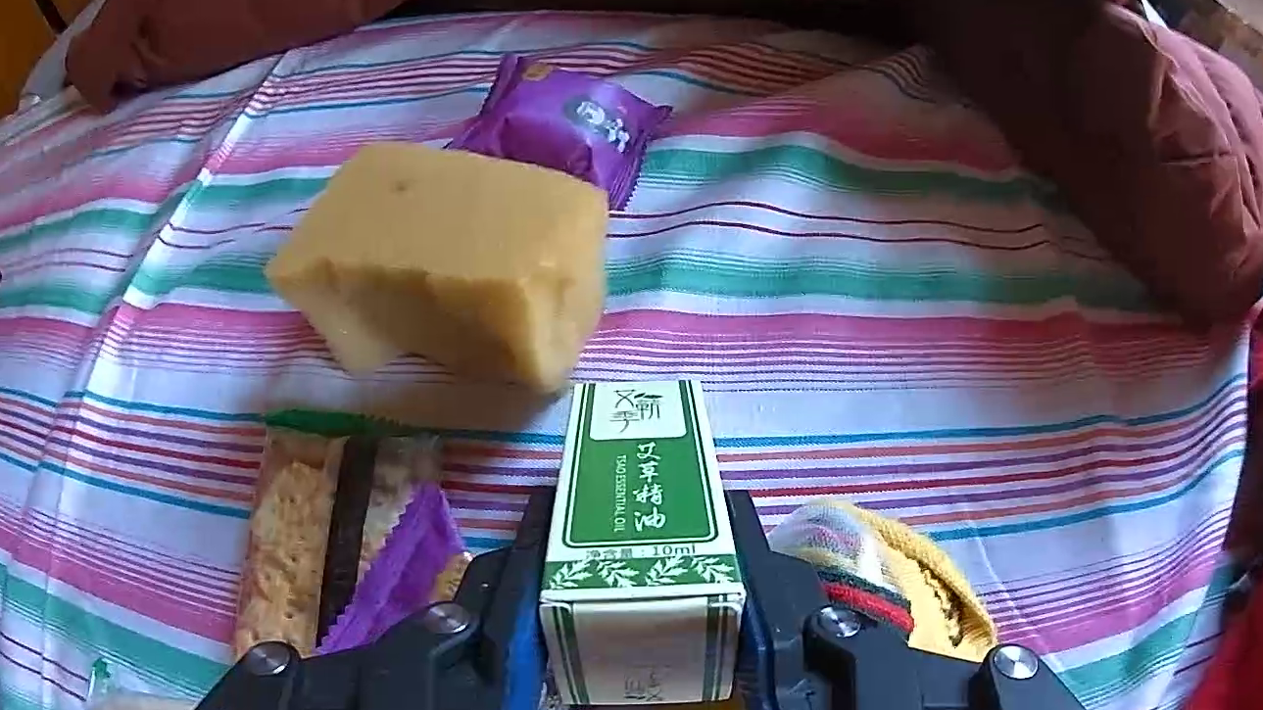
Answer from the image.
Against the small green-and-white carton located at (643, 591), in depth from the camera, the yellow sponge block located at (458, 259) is farther.
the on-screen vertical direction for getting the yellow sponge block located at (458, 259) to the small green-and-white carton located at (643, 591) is down
